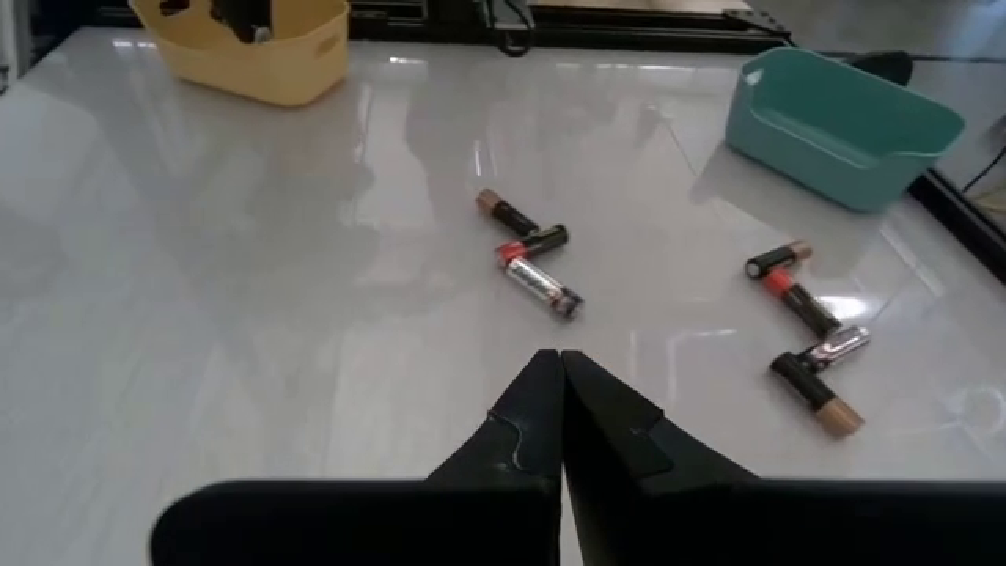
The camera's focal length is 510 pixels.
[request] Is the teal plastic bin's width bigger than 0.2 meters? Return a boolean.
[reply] False
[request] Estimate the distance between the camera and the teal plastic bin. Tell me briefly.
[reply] Depth: 0.440 meters.
